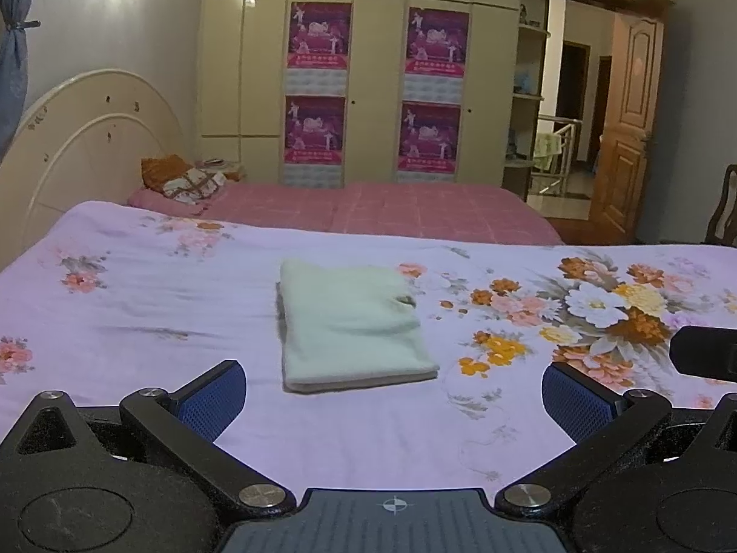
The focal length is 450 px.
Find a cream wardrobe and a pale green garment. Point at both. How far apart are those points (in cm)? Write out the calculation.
Cream wardrobe: at (372, 20), depth ≈ 255.5 cm
Pale green garment: at (356, 326), depth ≈ 58.2 cm
Gap in the image plane ≈ 158.9 cm
Depth gap = 255.5 - 58.2 = 197.3 cm
Distance = √(gap in the image plane² + depth gap²) = √(158.9² + 197.3²) = 253.3 cm
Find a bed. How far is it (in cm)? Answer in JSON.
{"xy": [154, 311], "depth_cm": 60.2}
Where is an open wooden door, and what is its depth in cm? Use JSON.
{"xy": [629, 141], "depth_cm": 314.9}
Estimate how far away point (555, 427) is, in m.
0.463
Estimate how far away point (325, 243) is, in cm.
88.8
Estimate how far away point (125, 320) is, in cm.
56.7
